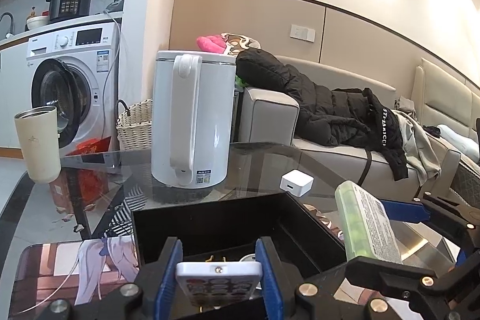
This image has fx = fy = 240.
<question>Should the photographer's focus distance for the cream tumbler be set nearer or farther compared with that for the white remote?</question>
<answer>farther</answer>
<question>If this photo were flipped upside down, would the white remote appear below the white kettle?</question>
<answer>no</answer>
<question>With the origin at the cream tumbler and x increasing to the right in the image, is the white kettle's x coordinate negative or positive?</question>
<answer>positive</answer>
<question>Which would a tape measure from the camera show a smaller reading for, the white kettle or the white remote?</question>
<answer>the white remote</answer>
<question>A crop window starts centred on the image; to bring it closer to the cream tumbler, should it slide right or left?</question>
<answer>left</answer>
